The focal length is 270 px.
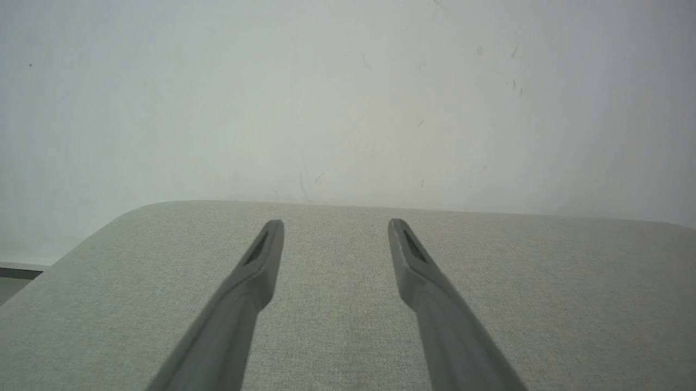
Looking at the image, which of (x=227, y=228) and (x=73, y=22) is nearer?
(x=227, y=228)

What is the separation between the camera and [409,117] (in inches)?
20.55

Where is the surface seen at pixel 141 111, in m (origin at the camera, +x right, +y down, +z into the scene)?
(-0.406, -0.154, 0.516)

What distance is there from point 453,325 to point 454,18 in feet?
1.73

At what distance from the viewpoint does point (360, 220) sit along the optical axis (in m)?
0.39

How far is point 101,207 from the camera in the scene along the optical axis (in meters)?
0.62

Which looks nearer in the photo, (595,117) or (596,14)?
(596,14)

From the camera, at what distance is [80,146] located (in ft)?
1.80

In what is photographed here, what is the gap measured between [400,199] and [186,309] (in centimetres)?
45.9

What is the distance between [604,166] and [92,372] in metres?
0.87

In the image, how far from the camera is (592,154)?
1.830 feet

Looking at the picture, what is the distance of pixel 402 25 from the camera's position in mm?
449

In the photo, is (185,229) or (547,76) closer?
(185,229)

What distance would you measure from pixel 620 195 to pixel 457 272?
0.63m

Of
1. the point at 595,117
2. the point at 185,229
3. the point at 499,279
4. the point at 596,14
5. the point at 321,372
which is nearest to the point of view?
the point at 321,372

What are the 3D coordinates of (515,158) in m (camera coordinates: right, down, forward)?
(0.357, -0.064, 0.562)

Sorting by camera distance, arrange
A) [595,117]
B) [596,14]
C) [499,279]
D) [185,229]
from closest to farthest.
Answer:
[499,279]
[185,229]
[596,14]
[595,117]

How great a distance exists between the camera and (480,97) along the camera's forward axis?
50.4 centimetres

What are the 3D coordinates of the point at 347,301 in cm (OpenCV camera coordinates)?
(0.1, 10.7, 25.4)

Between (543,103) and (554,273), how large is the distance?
380 mm

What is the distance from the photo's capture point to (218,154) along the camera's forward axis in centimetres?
55.7

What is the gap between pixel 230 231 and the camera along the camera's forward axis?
1.201 ft

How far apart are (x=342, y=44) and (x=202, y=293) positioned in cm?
43.1
